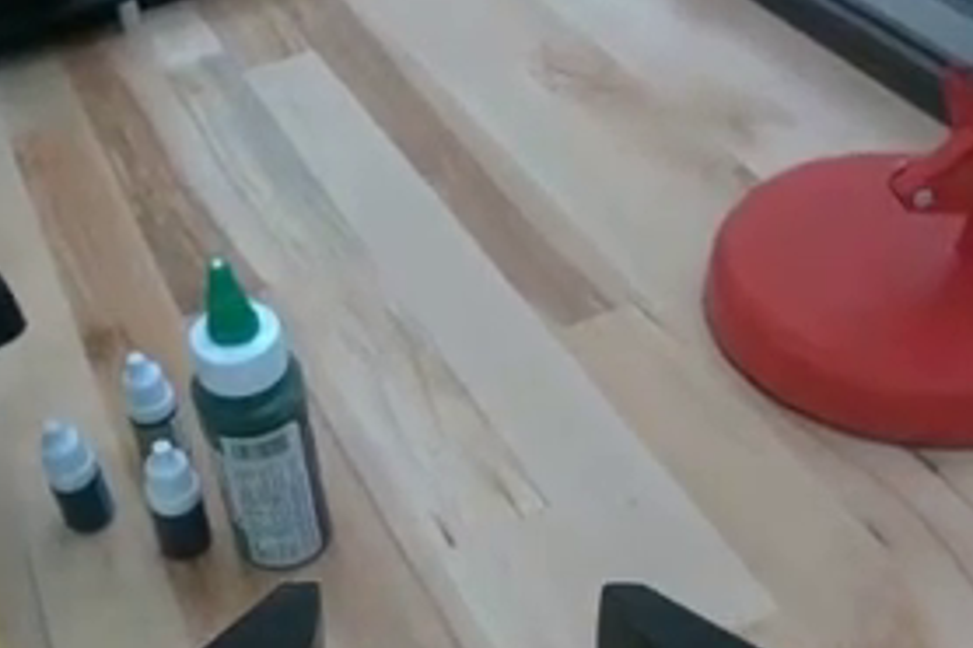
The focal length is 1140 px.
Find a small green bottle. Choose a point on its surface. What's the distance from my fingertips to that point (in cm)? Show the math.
Where the fingertips would meet: at (463, 623), depth ≈ 10.9 cm
Small green bottle: at (253, 404), depth ≈ 33.7 cm
Forward = object depth - fingertip depth = 33.7 - 10.9 = 22.8 cm
Right of the fingertips ≈ -4.0 cm
Down from the fingertips ≈ -2.6 cm
Straight-line distance = √(forward² + right² + down²) = √(22.8² + (-4.0)² + (-2.6)²) = 23.3 cm
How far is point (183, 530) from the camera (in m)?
0.390
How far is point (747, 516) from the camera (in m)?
0.387
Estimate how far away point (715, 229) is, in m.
0.493
